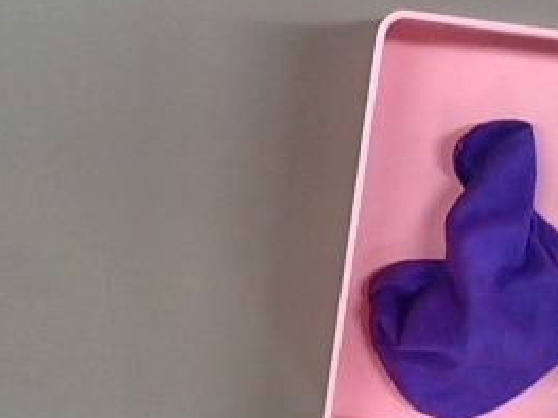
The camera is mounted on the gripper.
Input: depth of point column 32, row 242
Output: Roughly 605mm
Input: The cloth at pixel column 486, row 315: less than 350mm from camera? Return a boolean.
Output: False
